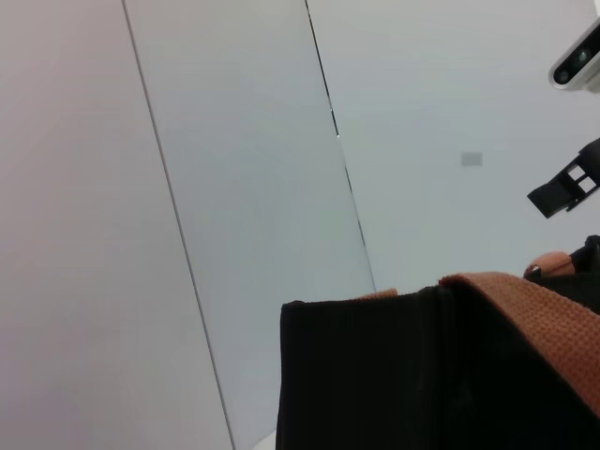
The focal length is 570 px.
> Could you figure out which of the spot at (62, 201) and the spot at (209, 269) is farther away?
The spot at (209, 269)
> Depth comparison between the spot at (395, 22) and the spot at (159, 410): which is farther?
The spot at (395, 22)
> Determine the distance from the spot at (209, 269) to the spot at (62, 201).
191 mm
> Does the spot at (306, 138) lie beyond 2000 mm of the camera?
No
> In this picture, how far from the camera is the spot at (562, 19)?
812 mm
> Estimate the camera's range to the spot at (56, 433).
461 mm
